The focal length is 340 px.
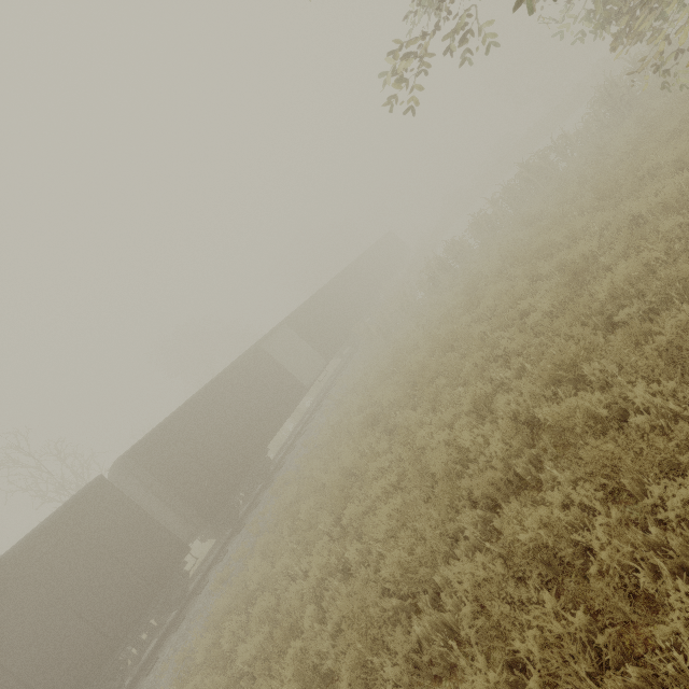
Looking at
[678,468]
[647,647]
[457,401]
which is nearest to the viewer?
[647,647]

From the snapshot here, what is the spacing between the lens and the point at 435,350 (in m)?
11.0

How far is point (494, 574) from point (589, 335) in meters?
3.60

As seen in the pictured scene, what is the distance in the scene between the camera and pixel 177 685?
293 inches

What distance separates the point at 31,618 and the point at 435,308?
53.7 ft

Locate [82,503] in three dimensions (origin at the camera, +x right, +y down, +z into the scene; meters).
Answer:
(-7.65, 4.63, 10.05)

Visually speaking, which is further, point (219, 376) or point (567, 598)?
point (219, 376)

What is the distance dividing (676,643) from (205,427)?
13.7 meters

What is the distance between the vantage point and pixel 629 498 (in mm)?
3555

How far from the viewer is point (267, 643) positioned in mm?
5895

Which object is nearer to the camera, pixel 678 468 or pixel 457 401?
pixel 678 468

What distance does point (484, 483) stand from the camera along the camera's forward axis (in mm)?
4535

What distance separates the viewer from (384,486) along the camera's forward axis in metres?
6.62

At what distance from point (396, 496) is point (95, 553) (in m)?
9.06

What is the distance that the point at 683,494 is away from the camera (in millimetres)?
2807

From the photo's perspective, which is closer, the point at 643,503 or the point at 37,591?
the point at 643,503

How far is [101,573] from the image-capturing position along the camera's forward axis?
944 cm

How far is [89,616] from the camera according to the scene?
29.0 ft

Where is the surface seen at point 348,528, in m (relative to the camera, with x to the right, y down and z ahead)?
(0.08, 3.79, 7.12)

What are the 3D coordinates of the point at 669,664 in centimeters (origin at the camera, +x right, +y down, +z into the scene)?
(225, 222, 238)

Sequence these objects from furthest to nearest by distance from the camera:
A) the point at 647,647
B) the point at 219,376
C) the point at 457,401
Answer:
the point at 219,376, the point at 457,401, the point at 647,647
